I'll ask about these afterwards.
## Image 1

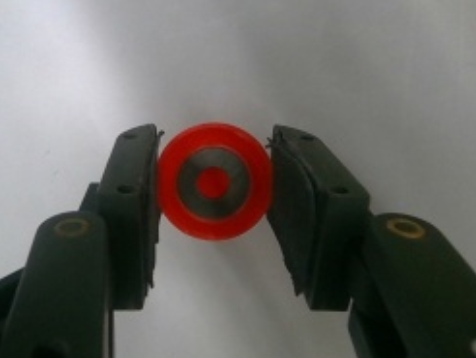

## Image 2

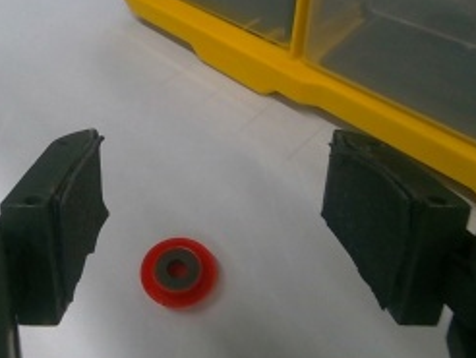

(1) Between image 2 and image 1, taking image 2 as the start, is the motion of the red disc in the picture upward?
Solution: yes
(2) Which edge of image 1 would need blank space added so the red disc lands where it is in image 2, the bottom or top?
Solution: top
